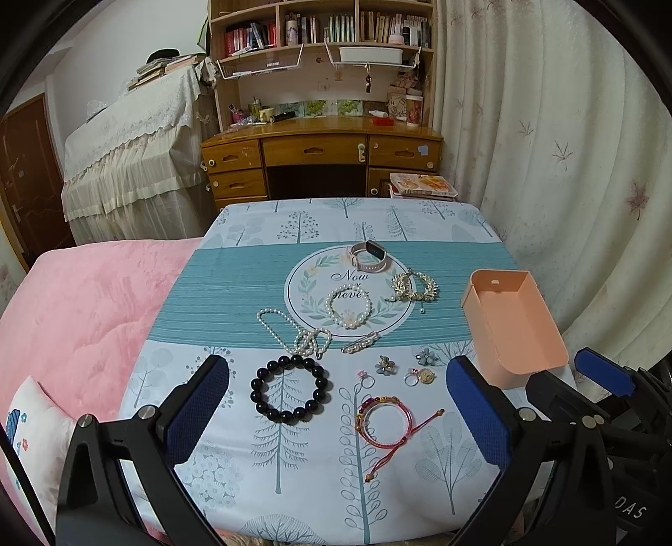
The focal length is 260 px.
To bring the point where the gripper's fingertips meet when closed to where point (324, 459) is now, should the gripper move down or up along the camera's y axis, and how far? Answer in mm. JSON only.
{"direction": "down", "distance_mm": 144}

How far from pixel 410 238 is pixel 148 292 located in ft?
2.21

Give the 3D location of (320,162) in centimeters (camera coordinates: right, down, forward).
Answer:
(-6.5, -56.4, 109.7)

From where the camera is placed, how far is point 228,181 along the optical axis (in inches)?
46.35

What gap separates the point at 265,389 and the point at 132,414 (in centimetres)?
20.6

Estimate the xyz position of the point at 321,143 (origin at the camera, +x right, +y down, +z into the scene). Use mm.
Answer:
(-59, -637, 1035)

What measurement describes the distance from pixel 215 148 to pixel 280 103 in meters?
0.58

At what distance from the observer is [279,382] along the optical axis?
287 mm

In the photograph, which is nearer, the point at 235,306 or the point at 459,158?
the point at 235,306

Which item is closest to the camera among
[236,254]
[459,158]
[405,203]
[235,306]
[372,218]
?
[235,306]

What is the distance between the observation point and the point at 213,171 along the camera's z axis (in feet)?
3.72

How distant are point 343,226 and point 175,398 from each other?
48.1cm

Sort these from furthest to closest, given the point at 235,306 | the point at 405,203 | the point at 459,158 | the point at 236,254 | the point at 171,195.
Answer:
1. the point at 171,195
2. the point at 459,158
3. the point at 405,203
4. the point at 236,254
5. the point at 235,306

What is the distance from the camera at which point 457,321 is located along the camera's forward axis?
13.38 inches

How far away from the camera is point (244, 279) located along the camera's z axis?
415 millimetres

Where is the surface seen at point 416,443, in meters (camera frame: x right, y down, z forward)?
(0.087, 0.168, 0.227)

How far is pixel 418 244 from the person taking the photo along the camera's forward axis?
1.539 feet

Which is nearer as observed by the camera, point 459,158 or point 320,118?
point 459,158

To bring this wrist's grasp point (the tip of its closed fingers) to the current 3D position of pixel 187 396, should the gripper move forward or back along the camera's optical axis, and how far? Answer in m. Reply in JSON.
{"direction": "back", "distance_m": 0.056}

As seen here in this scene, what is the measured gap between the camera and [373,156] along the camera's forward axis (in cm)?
105.3

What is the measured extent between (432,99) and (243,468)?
5.036ft

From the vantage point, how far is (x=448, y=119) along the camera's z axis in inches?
36.07

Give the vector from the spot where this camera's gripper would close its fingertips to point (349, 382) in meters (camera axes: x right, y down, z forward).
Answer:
(0.017, 0.079, 0.154)

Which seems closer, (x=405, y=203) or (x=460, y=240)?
(x=460, y=240)

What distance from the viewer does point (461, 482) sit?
186 millimetres

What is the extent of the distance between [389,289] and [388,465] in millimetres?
251

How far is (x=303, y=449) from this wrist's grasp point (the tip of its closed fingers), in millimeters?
172
